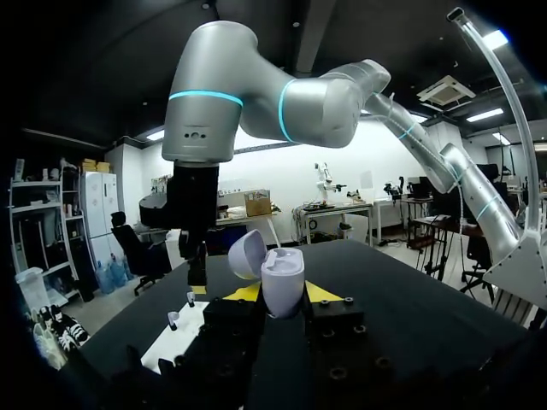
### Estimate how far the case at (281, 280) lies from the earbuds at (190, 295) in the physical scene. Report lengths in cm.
Around 28.6 cm, point to point.

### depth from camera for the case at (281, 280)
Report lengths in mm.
Estimated at 96 mm.

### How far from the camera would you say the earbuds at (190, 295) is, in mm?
Depth: 285 mm.

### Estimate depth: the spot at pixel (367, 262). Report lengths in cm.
I'd estimate 44.1 cm.

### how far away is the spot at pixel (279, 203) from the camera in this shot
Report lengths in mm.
Its depth is about 3084 mm.

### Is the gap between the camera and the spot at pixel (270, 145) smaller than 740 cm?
yes

